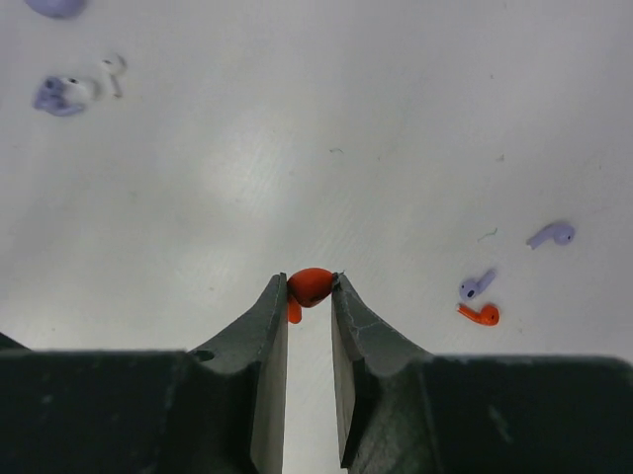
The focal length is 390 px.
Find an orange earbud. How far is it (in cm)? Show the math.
Position in the image: (489, 316)
Endpoints: (462, 315), (498, 315)
Size in pixels = 498 - 462 = 36 px
Real size ≈ 2.8 cm
Depth = focal length × real size / size in pixels = 390 × 2.8 / 36 = 30.3 cm
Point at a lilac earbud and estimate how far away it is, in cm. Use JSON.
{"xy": [559, 231], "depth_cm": 29.0}
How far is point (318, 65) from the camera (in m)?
0.30
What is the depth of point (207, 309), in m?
0.34
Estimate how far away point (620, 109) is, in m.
0.28
